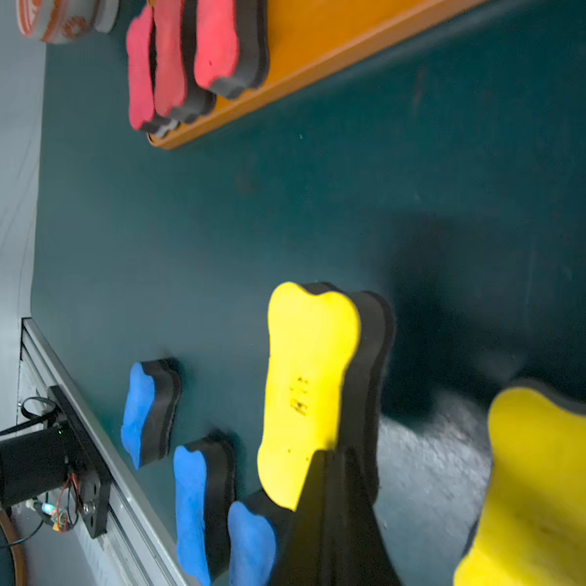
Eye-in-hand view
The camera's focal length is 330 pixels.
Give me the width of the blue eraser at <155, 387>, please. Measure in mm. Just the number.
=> 37
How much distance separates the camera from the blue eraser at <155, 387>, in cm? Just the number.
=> 22.7
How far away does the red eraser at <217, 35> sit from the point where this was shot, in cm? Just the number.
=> 16.3
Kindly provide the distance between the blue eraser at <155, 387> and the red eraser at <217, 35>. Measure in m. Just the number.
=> 0.202
